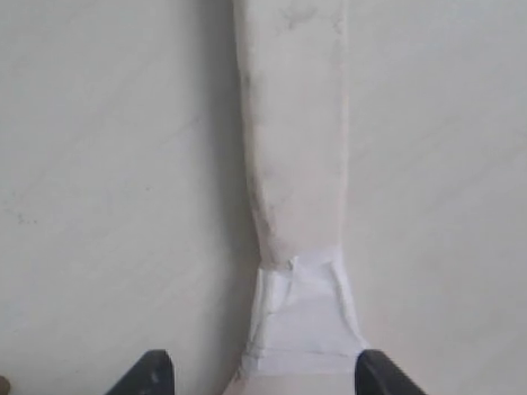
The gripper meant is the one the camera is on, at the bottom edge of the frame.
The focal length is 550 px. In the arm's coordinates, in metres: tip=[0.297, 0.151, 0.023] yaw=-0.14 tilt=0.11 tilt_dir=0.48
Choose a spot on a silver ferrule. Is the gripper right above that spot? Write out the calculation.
Silver ferrule: at (306, 315)
Spot straight below the gripper: (257, 337)
Gap right in the image ≈ 0.012 m
Gap up in the image ≈ 0.006 m
Image right, in the arm's axes = (cos(yaw), sin(yaw)) = (cos(-0.14), sin(-0.14)) = (0.990, -0.140)
Image up, in the arm's axes = (-sin(yaw), cos(yaw)) = (0.140, 0.990)
Move = gap right × image right + gap up × image up = 0.012 × (0.990, -0.140) + 0.006 × (0.140, 0.990) = (0.013, 0.004) m
Target = tip + move = (0.297, 0.151) + (0.013, 0.004) = (0.310, 0.155) m
Length of the move = √(0.013² + 0.004²) = 0.014 m
Lined up (within 0.02 m)? 0.014 < 0.02, so yes
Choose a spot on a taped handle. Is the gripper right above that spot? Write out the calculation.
Taped handle: at (292, 158)
Spot straight below the gripper: (257, 337)
Gap right in the image ≈ 0.008 m
Gap up in the image ≈ 0.047 m
Image right, in the arm's axes = (cos(yaw), sin(yaw)) = (cos(-0.14), sin(-0.14)) = (0.990, -0.140)
Image up, in the arm's axes = (-sin(yaw), cos(yaw)) = (0.140, 0.990)
Move = gap right × image right + gap up × image up = 0.008 × (0.990, -0.140) + 0.047 × (0.140, 0.990) = (0.015, 0.045) m
Target = tip + move = (0.297, 0.151) + (0.015, 0.045) = (0.312, 0.196) m
Length of the move = √(0.015² + 0.045²) = 0.047 m
Lined up (within 0.02 m)? 0.047 ≥ 0.02, so no
